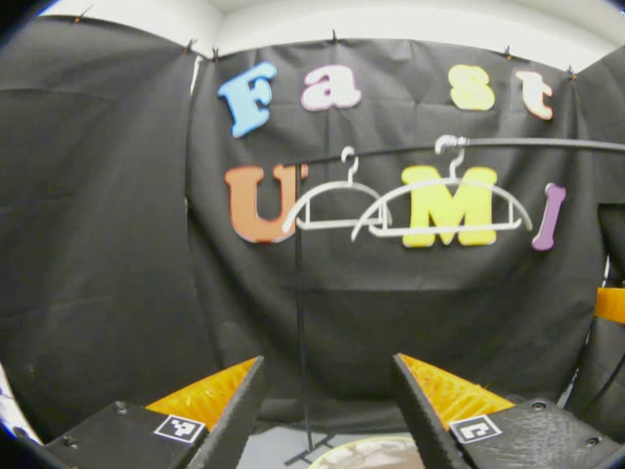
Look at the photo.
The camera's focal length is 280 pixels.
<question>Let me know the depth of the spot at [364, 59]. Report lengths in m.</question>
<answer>0.841 m</answer>
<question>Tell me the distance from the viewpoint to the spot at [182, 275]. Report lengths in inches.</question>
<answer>36.2 in</answer>
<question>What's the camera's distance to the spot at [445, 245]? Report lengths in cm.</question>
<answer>83.1 cm</answer>
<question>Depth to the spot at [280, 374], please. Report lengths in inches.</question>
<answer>41.1 in</answer>
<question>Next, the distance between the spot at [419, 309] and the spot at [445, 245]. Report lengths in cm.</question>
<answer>26.5 cm</answer>
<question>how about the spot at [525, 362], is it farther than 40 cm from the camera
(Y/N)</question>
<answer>Y</answer>
